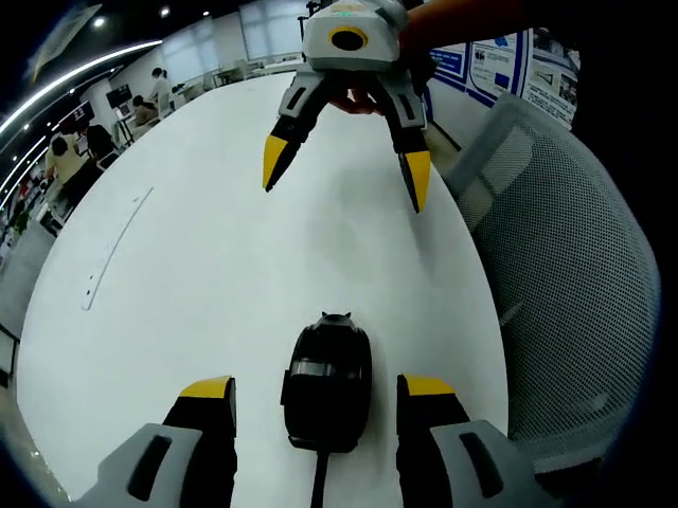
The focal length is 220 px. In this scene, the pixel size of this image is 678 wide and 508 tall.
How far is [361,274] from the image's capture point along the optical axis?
0.754 feet

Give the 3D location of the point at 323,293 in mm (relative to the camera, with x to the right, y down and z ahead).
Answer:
(-3, 24, 220)

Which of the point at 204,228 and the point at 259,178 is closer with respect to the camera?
the point at 204,228

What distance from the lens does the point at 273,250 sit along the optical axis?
252 millimetres

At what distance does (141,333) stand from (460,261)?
15.59 inches

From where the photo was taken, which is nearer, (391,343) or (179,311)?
(391,343)

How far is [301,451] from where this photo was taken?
14.1cm

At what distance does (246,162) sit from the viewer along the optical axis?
0.371m

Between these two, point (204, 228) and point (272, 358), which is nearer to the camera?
point (272, 358)

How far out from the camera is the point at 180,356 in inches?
7.36

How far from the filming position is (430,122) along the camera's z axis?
2288mm

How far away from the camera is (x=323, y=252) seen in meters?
0.247

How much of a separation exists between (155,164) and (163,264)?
0.445 meters

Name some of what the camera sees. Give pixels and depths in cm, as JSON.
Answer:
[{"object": "tape measure", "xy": [327, 383], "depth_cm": 9.9}]

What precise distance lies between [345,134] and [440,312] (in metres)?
0.393

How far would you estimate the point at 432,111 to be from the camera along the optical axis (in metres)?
2.188

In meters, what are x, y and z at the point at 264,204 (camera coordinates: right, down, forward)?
(-0.087, -0.089, 0.296)

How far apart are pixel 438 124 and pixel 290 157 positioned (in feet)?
9.740
